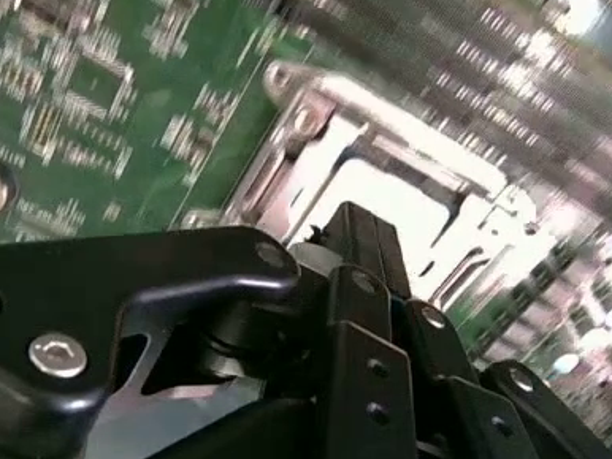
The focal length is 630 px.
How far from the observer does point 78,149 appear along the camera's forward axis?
199 millimetres

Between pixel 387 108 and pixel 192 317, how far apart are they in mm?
104

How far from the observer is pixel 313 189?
0.194 meters

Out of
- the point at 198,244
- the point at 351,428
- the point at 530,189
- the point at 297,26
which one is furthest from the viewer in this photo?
the point at 530,189

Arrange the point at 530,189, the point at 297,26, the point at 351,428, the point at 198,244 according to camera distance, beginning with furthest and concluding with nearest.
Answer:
the point at 530,189, the point at 297,26, the point at 198,244, the point at 351,428

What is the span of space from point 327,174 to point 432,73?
0.136ft

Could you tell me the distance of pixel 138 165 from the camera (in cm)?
20.0

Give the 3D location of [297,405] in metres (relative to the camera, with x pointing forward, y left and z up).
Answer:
(0.085, 0.001, -0.024)

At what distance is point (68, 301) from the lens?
80 mm

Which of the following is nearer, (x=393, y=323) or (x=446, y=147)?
(x=393, y=323)

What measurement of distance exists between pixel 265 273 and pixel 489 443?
46mm

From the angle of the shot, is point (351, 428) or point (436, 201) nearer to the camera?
point (351, 428)

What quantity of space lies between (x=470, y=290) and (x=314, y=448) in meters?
0.154

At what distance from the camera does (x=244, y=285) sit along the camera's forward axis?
104mm

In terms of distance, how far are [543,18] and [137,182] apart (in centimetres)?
12.8

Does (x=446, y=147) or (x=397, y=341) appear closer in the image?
(x=397, y=341)

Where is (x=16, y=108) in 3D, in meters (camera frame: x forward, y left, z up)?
(0.193, 0.087, 0.036)

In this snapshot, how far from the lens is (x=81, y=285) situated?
0.084 m

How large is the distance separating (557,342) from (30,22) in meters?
0.201

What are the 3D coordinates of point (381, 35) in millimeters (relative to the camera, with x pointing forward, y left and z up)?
(176, -21, 53)

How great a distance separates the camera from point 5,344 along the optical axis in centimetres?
7.0

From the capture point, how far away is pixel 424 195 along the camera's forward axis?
0.193m

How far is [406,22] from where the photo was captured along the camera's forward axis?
0.570ft
